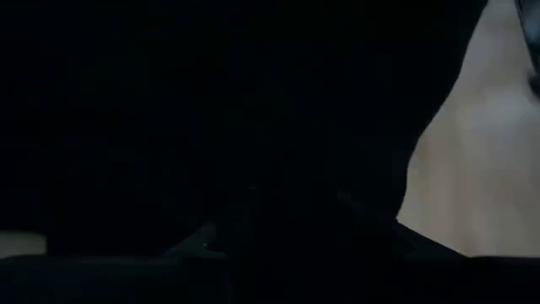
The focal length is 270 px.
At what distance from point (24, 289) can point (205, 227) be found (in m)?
0.040

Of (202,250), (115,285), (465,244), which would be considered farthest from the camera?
(465,244)

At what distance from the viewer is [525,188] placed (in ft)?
0.641

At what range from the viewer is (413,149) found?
0.521ft

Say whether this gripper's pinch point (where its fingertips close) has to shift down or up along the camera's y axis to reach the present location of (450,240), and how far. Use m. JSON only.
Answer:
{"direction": "down", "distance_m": 0.029}

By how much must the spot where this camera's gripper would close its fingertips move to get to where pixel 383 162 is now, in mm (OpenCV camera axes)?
(50, -15, 39)

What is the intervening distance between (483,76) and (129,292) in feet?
0.876

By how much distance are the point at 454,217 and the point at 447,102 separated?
0.253ft

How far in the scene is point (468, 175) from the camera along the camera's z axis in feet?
0.568

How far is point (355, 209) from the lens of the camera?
0.270 ft

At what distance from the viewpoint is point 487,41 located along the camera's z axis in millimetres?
228

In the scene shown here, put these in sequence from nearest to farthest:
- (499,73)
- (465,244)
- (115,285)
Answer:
(115,285) < (465,244) < (499,73)

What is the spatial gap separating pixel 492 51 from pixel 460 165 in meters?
0.127

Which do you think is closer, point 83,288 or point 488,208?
point 83,288

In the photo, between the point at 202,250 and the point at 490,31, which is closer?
the point at 202,250

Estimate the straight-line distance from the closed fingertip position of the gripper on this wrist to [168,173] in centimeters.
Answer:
5.7

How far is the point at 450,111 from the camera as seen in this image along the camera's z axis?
7.19 inches

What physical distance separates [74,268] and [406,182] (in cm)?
15.3

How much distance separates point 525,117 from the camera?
22.1 cm

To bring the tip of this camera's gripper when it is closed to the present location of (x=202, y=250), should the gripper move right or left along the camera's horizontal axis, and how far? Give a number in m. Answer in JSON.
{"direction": "left", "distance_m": 0.025}

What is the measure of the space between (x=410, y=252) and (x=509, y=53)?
27.8 centimetres

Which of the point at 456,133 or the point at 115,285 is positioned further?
the point at 456,133

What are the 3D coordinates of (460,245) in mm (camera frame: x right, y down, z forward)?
(107, 52, 154)

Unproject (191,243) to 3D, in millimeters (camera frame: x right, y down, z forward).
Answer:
(-19, 21, 64)

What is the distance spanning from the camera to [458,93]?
191mm

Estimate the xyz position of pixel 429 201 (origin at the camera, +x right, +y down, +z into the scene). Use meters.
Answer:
(0.089, 0.027, 0.154)
